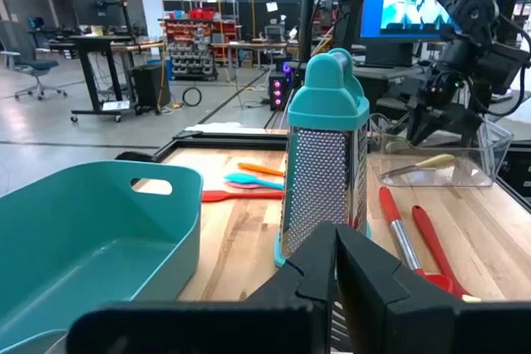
### How far is the fingertip position from the shiny shaft near (397, 226) in meters?
0.374 m

